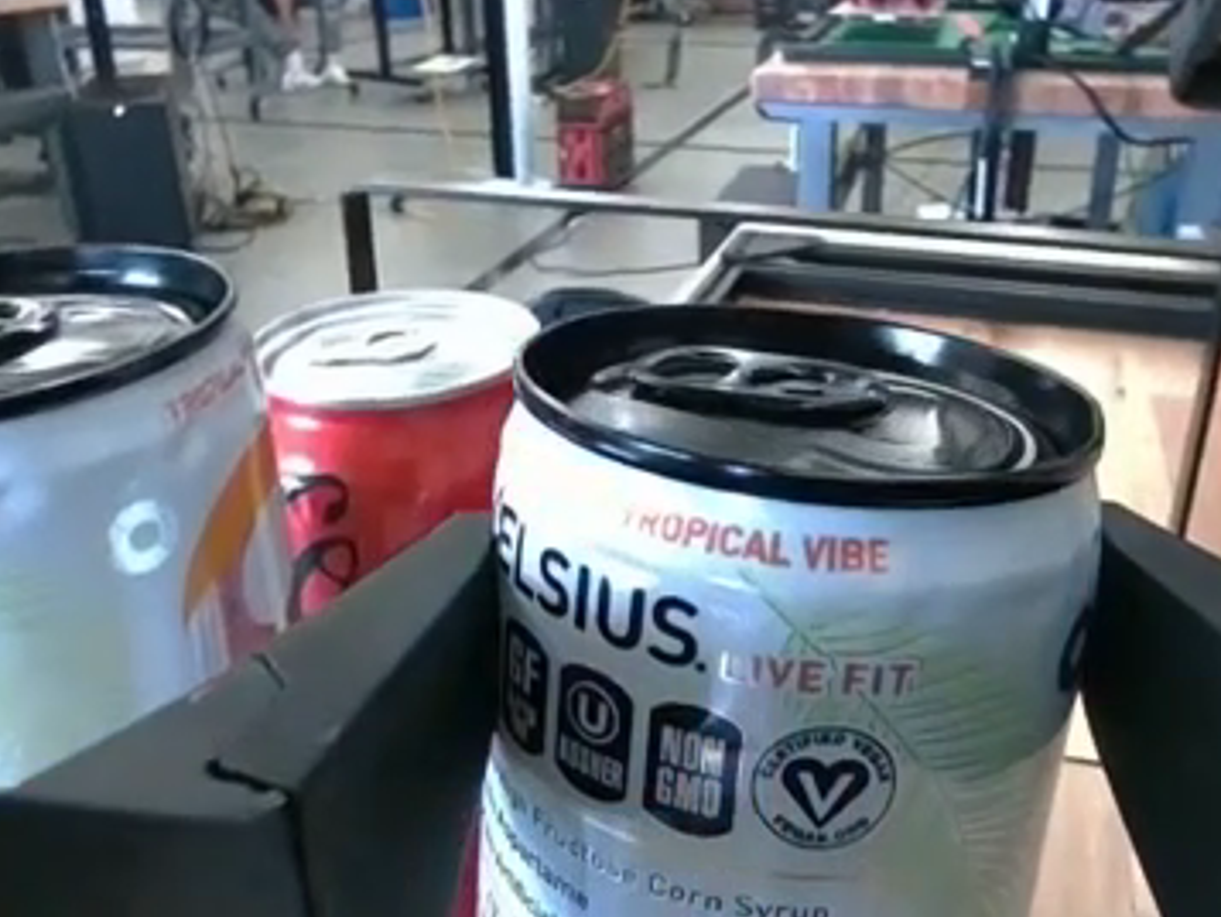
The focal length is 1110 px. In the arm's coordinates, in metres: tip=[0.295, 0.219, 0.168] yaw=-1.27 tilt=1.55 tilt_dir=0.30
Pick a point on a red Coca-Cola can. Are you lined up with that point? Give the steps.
Red Coca-Cola can: pixel (384, 364)
Spot straight below the gripper: (786, 566)
Gap right in the picture ~ -0.064 m
Gap up in the picture ~ 0.089 m
Picture right, in the arm's axes = (cos(yaw), sin(yaw)) = (cos(-1.27), sin(-1.27)) = (0.296, -0.955)
Picture up, in the arm's axes = (-sin(yaw), cos(yaw)) = (0.955, 0.296)
Move = gap right * picture right + gap up * picture up = -0.064 * (0.296, -0.955) + 0.089 * (0.955, 0.296) = (0.066, 0.087) m
New position = tip + move = (0.295, 0.219) + (0.066, 0.087) = (0.361, 0.306) m
Distance to move = sqrt(0.066**2 + 0.087**2) = 0.109 m
Lined up (within 0.02 m)? 0.109 >= 0.02, so no
